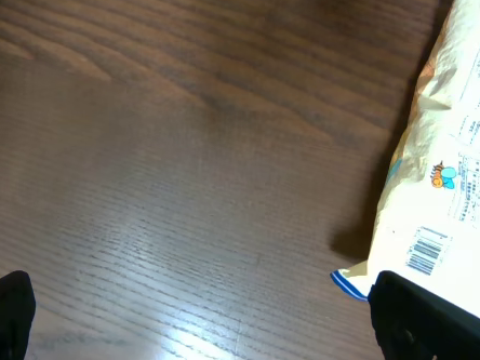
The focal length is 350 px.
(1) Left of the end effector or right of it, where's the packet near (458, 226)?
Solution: Looks like right.
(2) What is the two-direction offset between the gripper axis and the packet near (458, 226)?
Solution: You'd move 0.145 m right and 0.042 m down.
